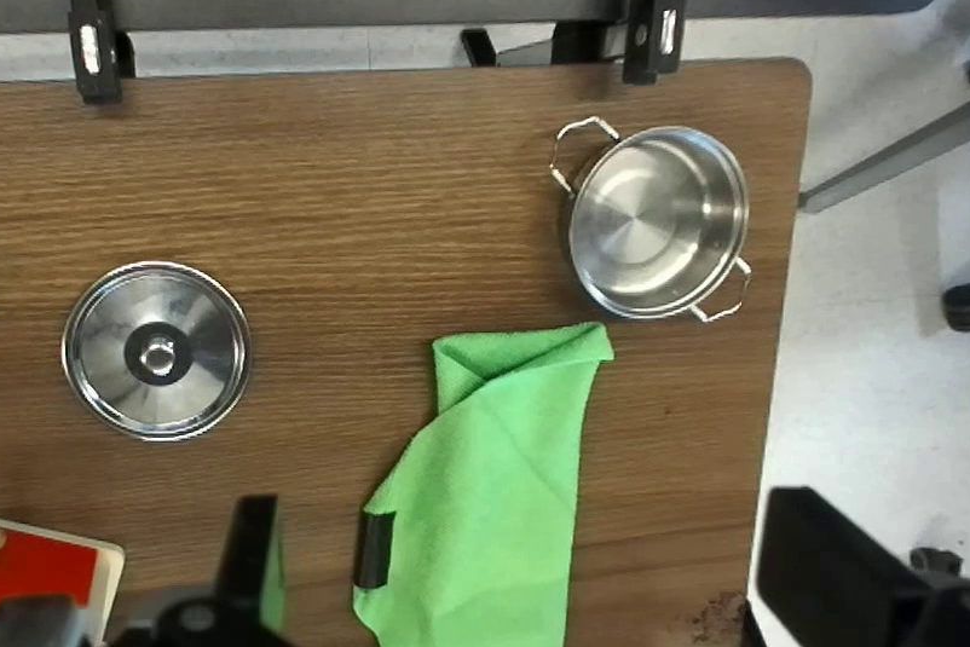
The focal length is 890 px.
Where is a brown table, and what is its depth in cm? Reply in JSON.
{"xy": [325, 207], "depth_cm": 45.3}
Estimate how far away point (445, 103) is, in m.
0.444
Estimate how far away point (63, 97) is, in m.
0.417
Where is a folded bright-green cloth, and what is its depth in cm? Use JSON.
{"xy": [495, 509], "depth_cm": 51.5}
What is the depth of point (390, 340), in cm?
48.3
